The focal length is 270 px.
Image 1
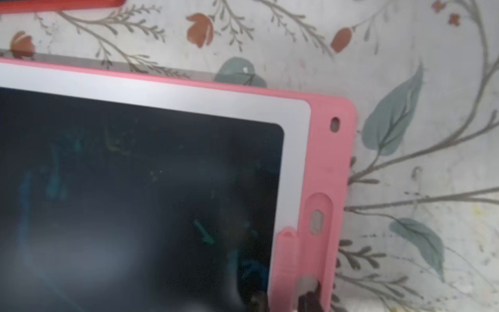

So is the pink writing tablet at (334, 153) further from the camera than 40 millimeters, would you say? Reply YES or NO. YES.
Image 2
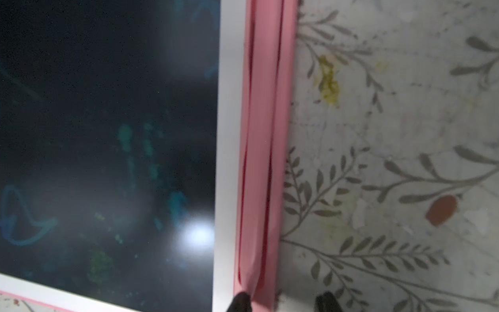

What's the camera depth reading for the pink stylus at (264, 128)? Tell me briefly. Looks like 90 millimeters.
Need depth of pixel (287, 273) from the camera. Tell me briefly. Depth: 101 millimeters.
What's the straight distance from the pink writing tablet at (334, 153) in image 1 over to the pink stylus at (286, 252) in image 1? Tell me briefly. Around 38 millimeters, point to point.
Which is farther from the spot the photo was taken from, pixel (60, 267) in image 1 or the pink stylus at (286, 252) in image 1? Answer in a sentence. Pixel (60, 267) in image 1 is farther.
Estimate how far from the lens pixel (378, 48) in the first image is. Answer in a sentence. Its depth is about 86 millimeters.
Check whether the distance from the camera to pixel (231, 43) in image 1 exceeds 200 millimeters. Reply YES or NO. NO.
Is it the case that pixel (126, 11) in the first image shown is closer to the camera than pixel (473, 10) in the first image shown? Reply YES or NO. NO.
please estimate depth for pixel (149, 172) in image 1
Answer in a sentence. I'd estimate 108 millimeters.
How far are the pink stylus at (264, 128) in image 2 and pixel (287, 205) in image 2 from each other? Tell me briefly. 27 millimeters or so.
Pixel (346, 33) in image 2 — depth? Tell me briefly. 79 millimeters, roughly.
